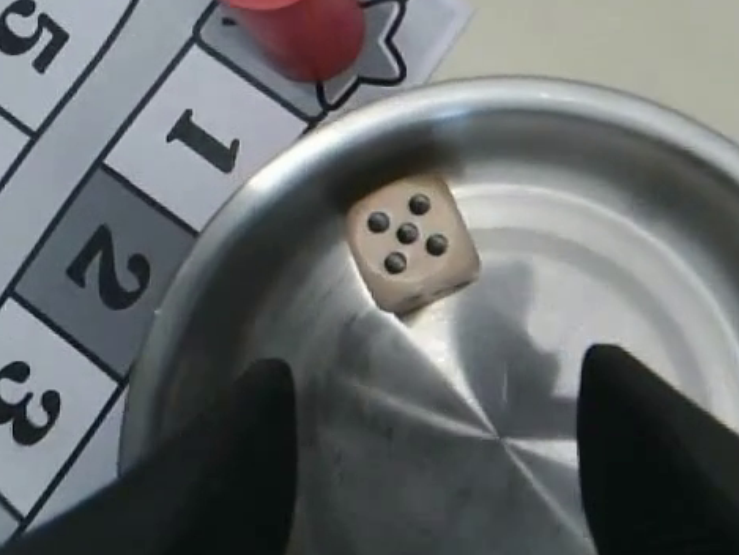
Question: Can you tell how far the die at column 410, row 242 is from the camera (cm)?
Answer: 19.8 cm

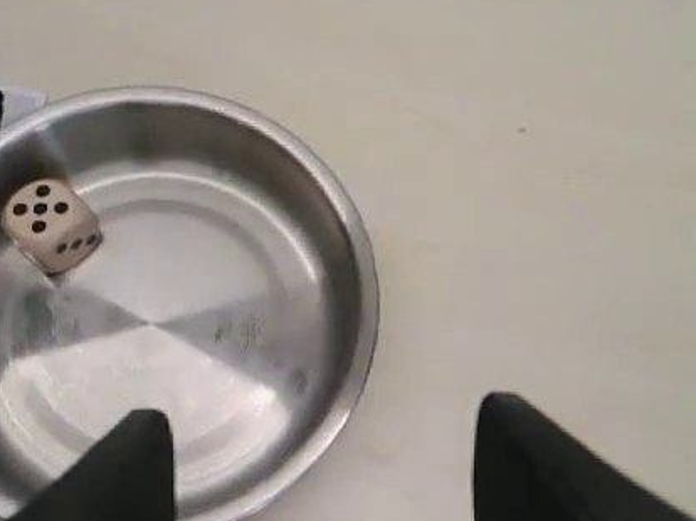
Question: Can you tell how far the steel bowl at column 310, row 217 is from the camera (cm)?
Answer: 34.5 cm

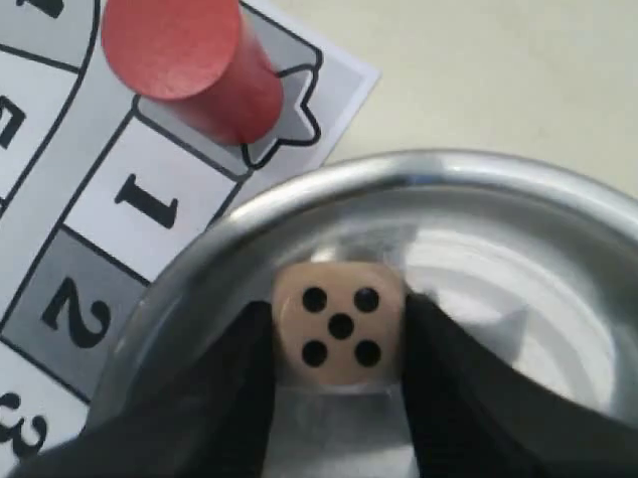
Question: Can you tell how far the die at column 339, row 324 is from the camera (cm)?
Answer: 11.7 cm

